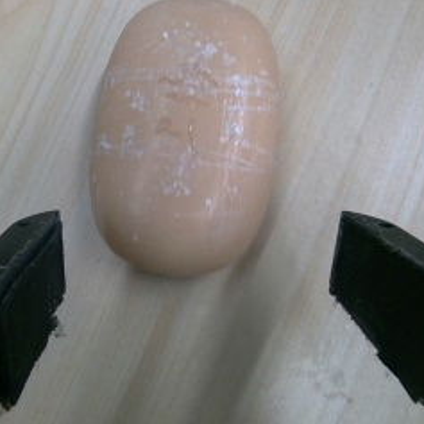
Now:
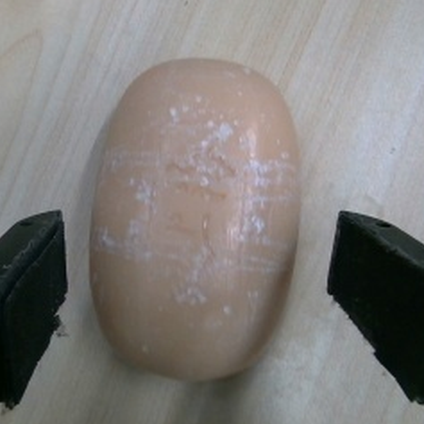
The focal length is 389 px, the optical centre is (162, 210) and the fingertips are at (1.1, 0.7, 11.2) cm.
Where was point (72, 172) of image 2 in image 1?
[78, 106]
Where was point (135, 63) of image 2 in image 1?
[137, 9]
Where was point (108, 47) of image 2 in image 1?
out of view
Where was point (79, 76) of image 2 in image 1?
[88, 21]
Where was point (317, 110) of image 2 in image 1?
[301, 49]
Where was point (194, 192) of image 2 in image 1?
[182, 100]
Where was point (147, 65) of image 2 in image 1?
[147, 4]
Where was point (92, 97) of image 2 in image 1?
[98, 40]
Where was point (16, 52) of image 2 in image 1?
[34, 2]
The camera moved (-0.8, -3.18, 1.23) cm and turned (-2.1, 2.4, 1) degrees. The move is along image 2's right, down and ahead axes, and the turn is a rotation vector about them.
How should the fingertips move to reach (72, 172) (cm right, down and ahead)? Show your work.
In image 1: (78, 106)
Lens distortion: small
Without the rotation = (78, 106) rotated by (2.1, -2.4, -1) degrees = (58, 91)
Shift in y = 91 - 172 = -81 px
Pixels from centre = 91 - 210 = -119 px
Depth = (focal length * move down - pixels from centre * move ahead) / shift = (389 * (-3.18) - (-119) * 1.23) / (-81) = (-1237.02 - (-146.37)) / (-81) = -1090.65 / (-81) = 13.5 cm
Right of the camera = (x - centre x) * depth / focal length = (72 - 162) * 13.5 / 389 = -3.1 cm
Down from the camera = (y - centre y) * depth / focal length = (172 - 210) * 13.5 / 389 = -1.3 cm
Offset = (right, down, depth) - fingertips = (-3.1, -1.3, 13.5) - (1.1, 0.7, 11.2) = (-4.2, -2.0, 2.3) cm
If I closed now, would that point be between the fingertips? no
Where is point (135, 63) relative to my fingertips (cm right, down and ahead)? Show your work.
In image 1: (137, 9)
Lens distortion: small
Without the rotation = (137, 9) rotated by (2.1, -2.4, -1) degrees = (116, -10)
Shift in y = -10 - 63 = -73 px
Pixels from centre = -10 - 210 = -220 px
Depth = (focal length * move down - pixels from centre * move ahead) / shift = (389 * (-3.18) - (-220) * 1.23) / (-73) = (-1237.02 - (-270.6)) / (-73) = -966.42 / (-73) = 13.2 cm
Right of the camera = (x - centre x) * depth / focal length = (135 - 162) * 13.2 / 389 = -0.9 cm
Down from the camera = (y - centre y) * depth / focal length = (63 - 210) * 13.2 / 389 = -5.0 cm
Offset = (right, down, depth) - fingertips = (-0.9, -5.0, 13.2) - (1.1, 0.7, 11.2) = (-2.0, -5.7, 2.0) cm
If I closed now, would that point be between the fingertips? no
